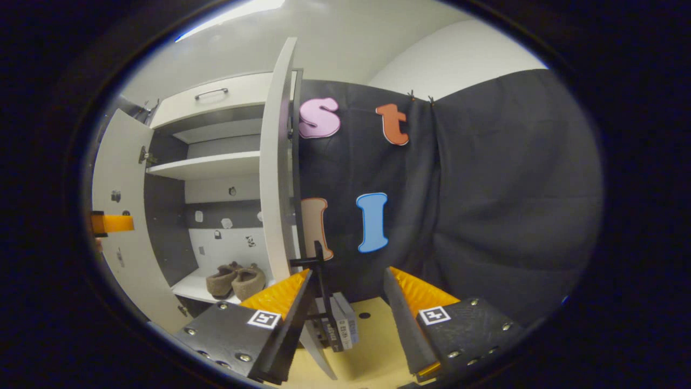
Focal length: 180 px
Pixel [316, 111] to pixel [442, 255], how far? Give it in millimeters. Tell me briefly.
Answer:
It comes to 998 mm.
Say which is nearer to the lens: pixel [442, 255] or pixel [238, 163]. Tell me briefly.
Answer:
Pixel [238, 163] is nearer the lens.
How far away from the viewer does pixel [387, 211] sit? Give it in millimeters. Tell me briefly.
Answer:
754 mm or so.
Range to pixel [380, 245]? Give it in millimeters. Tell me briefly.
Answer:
It's roughly 751 mm from the lens.
